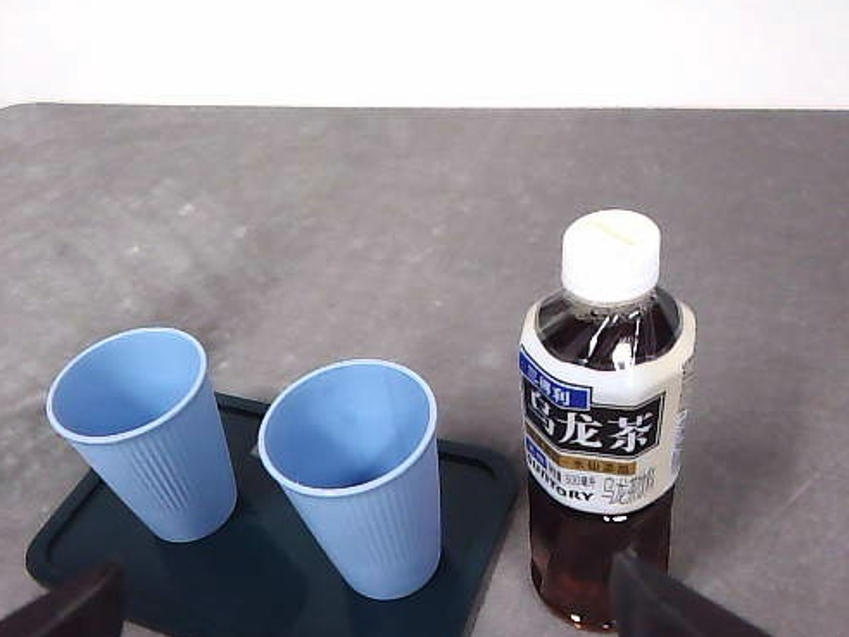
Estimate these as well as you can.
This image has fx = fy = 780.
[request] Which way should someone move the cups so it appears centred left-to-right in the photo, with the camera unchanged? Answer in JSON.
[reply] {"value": "right"}
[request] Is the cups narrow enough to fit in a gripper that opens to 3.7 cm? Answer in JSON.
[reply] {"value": false}
